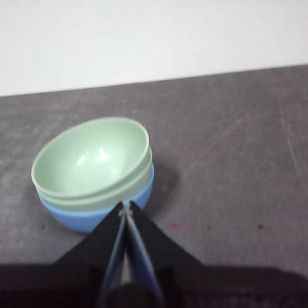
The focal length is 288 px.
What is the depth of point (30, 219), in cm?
37.5
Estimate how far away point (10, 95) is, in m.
0.83
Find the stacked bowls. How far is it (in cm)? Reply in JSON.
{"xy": [92, 174], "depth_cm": 39.3}
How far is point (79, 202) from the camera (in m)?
0.28
